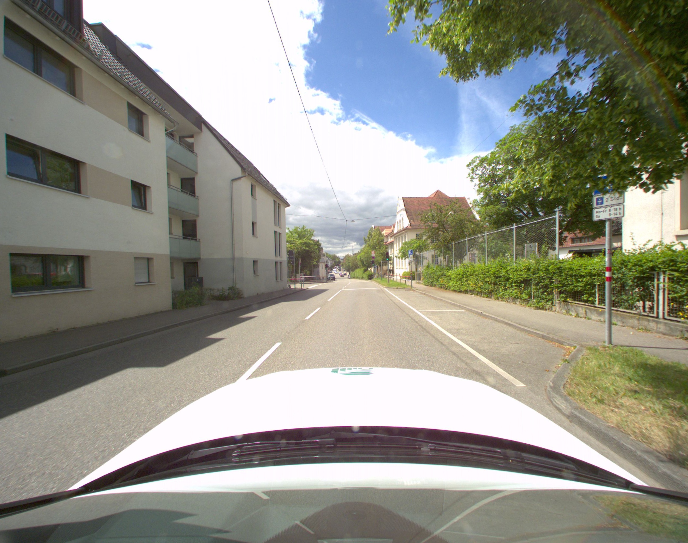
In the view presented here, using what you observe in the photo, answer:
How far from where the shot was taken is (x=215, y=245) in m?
17.3

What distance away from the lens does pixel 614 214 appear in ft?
15.2

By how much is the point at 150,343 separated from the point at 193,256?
12264 millimetres

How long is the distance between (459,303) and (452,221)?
25.4ft

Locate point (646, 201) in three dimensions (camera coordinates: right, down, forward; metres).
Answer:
(10.87, -2.46, 9.39)

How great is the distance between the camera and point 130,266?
938cm

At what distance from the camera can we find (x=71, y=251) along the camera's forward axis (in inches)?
294

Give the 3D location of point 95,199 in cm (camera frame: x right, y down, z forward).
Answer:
(-809, -223, 821)

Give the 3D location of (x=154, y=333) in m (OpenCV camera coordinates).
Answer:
(-5.56, 1.78, 7.36)

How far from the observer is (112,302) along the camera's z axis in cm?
869

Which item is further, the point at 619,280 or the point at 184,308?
the point at 184,308

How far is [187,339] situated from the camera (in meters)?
6.44

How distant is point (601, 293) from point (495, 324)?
2.62m

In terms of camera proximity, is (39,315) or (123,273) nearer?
(39,315)

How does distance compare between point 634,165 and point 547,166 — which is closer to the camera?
point 634,165

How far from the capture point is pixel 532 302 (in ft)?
30.0

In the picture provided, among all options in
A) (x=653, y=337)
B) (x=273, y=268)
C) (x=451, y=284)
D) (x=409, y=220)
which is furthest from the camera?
(x=409, y=220)

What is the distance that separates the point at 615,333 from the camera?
212 inches

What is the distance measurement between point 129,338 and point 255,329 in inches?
121

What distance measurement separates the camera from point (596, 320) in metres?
6.65

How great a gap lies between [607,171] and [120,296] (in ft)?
40.8

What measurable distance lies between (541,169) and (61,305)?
11247mm

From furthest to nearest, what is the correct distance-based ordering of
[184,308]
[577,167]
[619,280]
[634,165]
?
[184,308] → [619,280] → [577,167] → [634,165]
